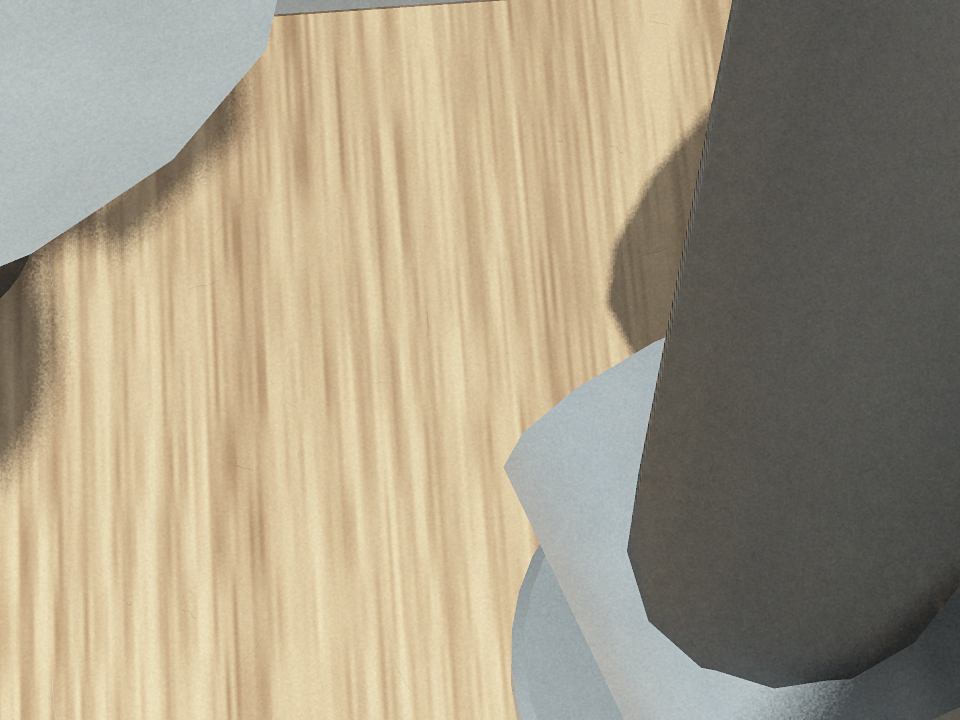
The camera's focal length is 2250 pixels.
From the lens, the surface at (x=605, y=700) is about seven hundred six millimetres away.
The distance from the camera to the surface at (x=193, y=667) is seven hundred forty-six millimetres.
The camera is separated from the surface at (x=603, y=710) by seven hundred five millimetres.
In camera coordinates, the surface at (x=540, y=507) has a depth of six hundred seventeen millimetres.
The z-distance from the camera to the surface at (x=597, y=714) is seven hundred four millimetres.
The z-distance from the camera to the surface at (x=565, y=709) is seven hundred five millimetres.
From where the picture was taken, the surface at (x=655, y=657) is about five hundred eighty-five millimetres away.
